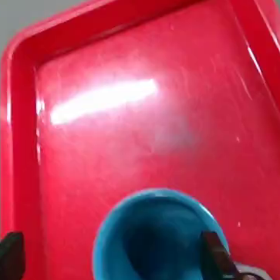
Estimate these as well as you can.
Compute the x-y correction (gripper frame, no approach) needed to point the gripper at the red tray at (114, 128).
0.8 centimeters left / 4.1 centimeters up.
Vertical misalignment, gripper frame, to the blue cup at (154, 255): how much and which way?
4.6 centimeters down.
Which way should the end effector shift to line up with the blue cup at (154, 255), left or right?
Right.
